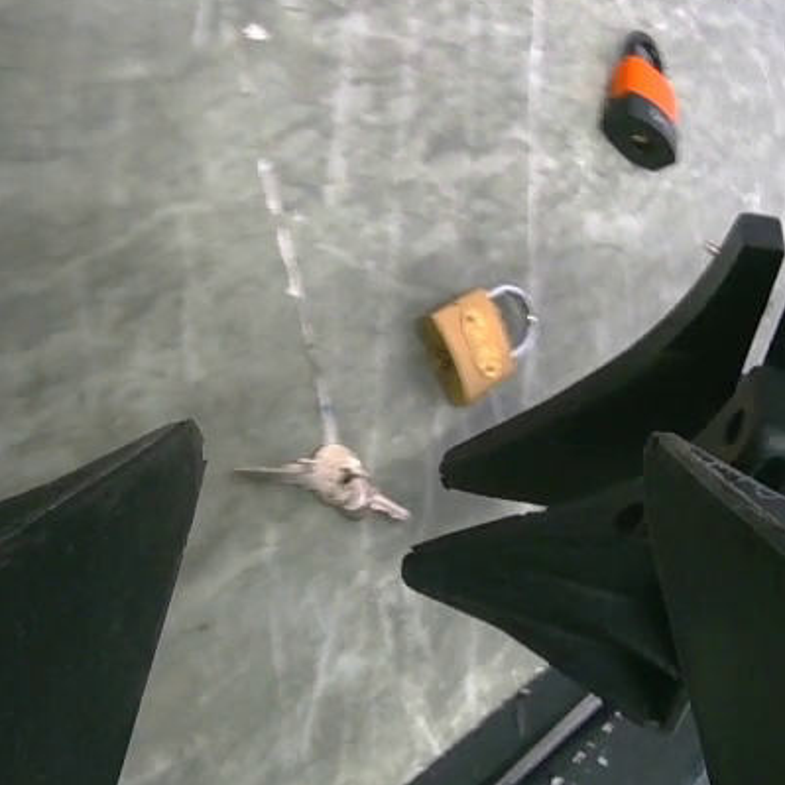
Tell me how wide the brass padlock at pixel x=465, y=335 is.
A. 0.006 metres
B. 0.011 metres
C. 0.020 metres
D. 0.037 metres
D
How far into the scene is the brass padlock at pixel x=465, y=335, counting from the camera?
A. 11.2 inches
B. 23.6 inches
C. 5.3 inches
A
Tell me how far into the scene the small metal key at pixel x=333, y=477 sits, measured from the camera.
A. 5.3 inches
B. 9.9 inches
B
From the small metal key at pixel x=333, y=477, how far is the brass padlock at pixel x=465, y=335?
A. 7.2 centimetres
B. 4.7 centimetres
A
